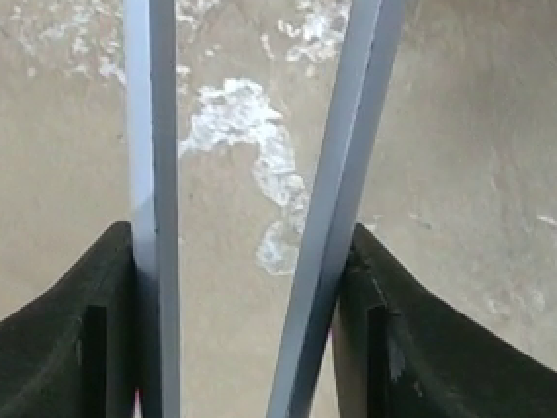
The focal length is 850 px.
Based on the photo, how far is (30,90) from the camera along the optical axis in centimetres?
23.3

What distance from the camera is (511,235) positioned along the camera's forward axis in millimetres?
190

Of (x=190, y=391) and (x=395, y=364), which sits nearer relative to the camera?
(x=395, y=364)

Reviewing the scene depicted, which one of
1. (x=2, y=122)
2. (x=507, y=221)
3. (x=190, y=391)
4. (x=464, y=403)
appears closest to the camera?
(x=464, y=403)

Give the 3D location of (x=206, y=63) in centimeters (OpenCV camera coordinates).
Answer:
(-1.8, -3.5, 20.3)

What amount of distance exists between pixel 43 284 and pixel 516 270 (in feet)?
0.497

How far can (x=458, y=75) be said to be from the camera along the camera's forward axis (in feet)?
0.581

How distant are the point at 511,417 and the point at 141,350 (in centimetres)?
6.9

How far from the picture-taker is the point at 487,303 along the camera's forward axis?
0.202 meters

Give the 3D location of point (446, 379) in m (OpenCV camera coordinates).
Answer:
(0.016, 0.016, 0.082)

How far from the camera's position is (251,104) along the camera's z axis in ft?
0.667

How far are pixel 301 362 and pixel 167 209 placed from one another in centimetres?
3.2

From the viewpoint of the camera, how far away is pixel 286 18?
0.188 m

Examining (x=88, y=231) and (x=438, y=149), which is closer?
(x=438, y=149)

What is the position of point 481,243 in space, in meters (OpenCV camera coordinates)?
(0.046, 0.007, 0.195)

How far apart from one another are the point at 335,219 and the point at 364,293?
0.014m

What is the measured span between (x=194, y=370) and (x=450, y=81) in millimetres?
127

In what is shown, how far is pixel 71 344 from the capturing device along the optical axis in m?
0.091

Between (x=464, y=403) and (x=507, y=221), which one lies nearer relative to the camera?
(x=464, y=403)

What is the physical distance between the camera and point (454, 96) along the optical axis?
18.0 centimetres

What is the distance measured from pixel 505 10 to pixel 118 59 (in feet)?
0.322

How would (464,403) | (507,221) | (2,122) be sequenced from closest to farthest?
(464,403) < (507,221) < (2,122)

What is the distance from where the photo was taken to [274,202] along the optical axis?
0.215 meters
